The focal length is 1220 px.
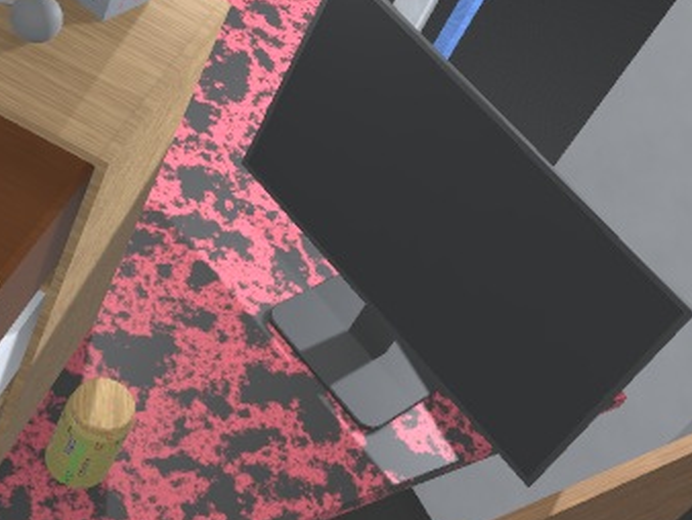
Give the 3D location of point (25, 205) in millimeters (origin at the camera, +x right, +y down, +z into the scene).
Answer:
(-295, -50, 1133)

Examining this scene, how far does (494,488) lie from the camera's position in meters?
2.402

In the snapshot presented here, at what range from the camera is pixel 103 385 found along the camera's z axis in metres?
1.321

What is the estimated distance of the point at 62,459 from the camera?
4.377ft

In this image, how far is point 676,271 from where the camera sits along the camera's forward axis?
6.438 ft

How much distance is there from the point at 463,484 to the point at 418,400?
0.887m

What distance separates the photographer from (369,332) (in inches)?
64.63

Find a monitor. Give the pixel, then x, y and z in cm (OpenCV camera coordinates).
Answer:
[445, 244], at (12.1, -1.9, 148.3)

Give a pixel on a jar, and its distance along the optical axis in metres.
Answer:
(91, 432), 1.291 metres

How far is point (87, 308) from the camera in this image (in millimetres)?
1363

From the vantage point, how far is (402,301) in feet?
5.137

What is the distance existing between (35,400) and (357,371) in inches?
17.57

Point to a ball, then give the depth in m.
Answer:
(35, 17), 0.998 m

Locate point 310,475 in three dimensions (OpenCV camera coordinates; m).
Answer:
(-0.043, 0.264, 1.503)

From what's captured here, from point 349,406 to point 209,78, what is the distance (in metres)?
0.616

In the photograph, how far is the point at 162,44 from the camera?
3.596 feet
